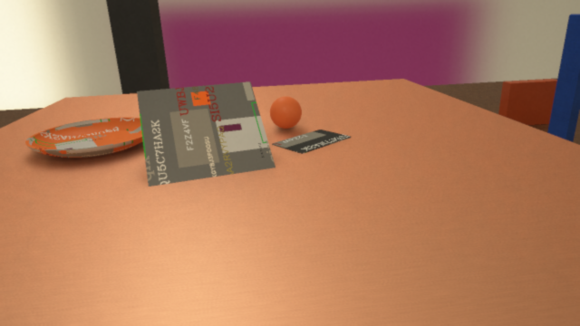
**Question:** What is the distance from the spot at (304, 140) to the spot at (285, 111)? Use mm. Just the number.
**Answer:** 56

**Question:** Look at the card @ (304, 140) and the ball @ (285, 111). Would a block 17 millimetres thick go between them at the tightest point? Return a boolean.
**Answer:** true

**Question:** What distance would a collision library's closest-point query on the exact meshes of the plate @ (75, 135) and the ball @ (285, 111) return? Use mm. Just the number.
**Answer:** 145

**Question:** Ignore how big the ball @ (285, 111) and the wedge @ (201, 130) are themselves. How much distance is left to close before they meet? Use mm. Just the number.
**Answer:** 58

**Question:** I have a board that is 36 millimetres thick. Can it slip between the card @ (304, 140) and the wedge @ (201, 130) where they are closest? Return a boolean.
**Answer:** false

